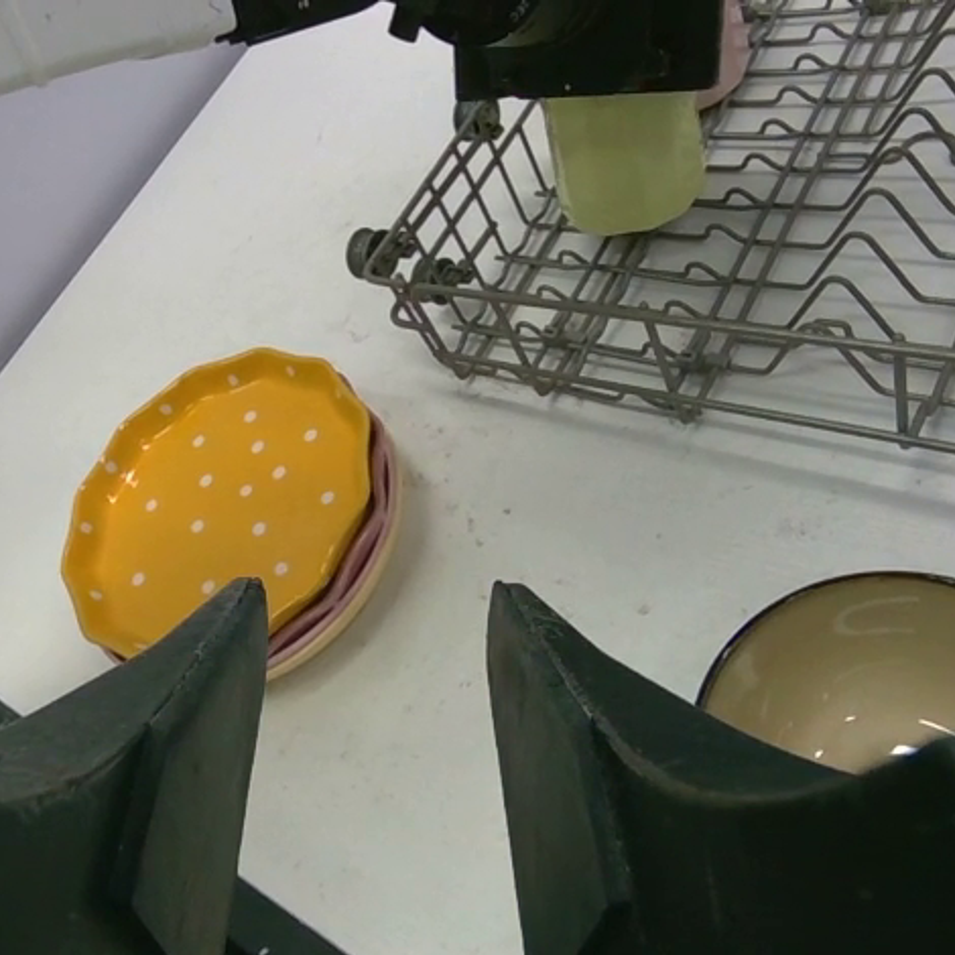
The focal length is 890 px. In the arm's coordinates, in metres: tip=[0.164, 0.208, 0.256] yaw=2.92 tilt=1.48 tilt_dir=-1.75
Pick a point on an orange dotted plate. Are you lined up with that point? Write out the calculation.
Orange dotted plate: pixel (222, 496)
Spot straight below the gripper: (668, 873)
Gap right in the picture ≈ -0.202 m
Gap up in the picture ≈ 0.207 m
Picture right, in the arm's axes = (cos(yaw), sin(yaw)) = (cos(2.92), sin(2.92)) = (-0.976, 0.220)
Picture up, in the arm's axes = (-sin(yaw), cos(yaw)) = (-0.220, -0.976)
Move = gap right * picture right + gap up * picture up = -0.202 * (-0.976, 0.220) + 0.207 * (-0.220, -0.976) = (0.152, -0.246) m
New position = tip + move = (0.164, 0.208) + (0.152, -0.246) = (0.316, -0.038) m
Distance to move = sqrt(0.152^2 + (-0.246)^2) = 0.289 m
Lined up (within 0.02 m)? 0.289 >= 0.02, so no
